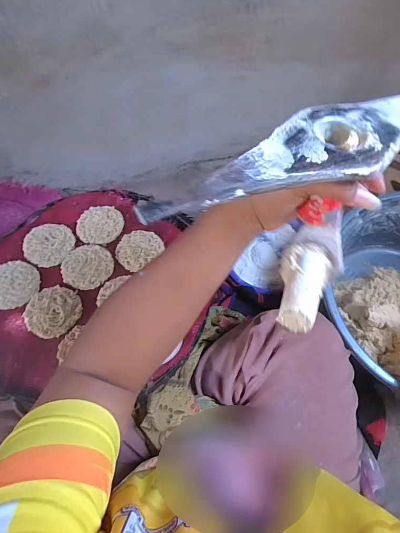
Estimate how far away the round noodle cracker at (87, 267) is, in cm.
52.6
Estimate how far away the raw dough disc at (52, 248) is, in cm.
53.5
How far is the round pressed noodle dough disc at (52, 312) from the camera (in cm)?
48.8
